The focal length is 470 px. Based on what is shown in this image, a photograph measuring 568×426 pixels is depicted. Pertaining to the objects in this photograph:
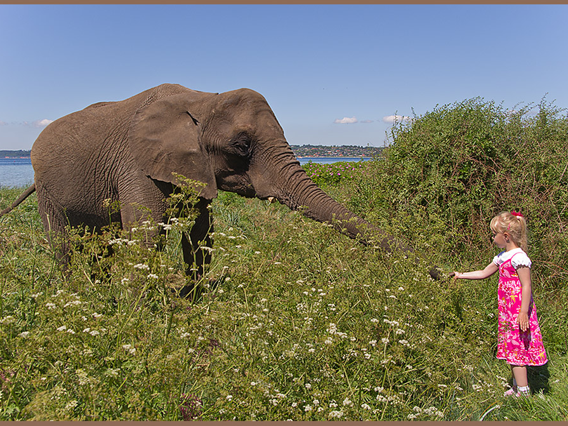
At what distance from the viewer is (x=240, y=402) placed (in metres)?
2.45

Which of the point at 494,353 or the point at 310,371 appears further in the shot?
the point at 494,353

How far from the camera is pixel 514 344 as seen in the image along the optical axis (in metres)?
3.75

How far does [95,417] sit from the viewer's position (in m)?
2.20

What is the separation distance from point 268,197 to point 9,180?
35961mm

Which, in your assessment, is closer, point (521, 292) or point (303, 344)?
point (303, 344)

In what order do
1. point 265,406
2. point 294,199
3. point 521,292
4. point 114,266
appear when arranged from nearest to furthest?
point 265,406 → point 114,266 → point 521,292 → point 294,199

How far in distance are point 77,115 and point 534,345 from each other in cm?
528

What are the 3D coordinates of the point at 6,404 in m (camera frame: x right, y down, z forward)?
(-1.57, 1.08, 2.64)

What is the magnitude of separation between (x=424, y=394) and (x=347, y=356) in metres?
0.86

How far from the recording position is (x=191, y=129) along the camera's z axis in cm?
473

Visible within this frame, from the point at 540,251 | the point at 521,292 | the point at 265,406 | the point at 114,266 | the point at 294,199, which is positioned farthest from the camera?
the point at 540,251

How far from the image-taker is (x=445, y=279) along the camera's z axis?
3.76m

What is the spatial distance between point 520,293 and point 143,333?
2.92 meters

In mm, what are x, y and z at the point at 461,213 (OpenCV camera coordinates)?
(2431, 0, 6432)

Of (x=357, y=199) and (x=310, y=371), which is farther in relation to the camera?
(x=357, y=199)

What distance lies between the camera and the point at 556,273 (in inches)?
217

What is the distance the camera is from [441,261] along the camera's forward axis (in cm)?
568

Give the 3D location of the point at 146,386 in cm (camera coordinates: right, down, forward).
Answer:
(-72, 91, 246)

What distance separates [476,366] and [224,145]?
291 cm

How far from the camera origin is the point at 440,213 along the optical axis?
6.49 meters

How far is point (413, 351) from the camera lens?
11.0 ft

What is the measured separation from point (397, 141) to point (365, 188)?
36.0 inches
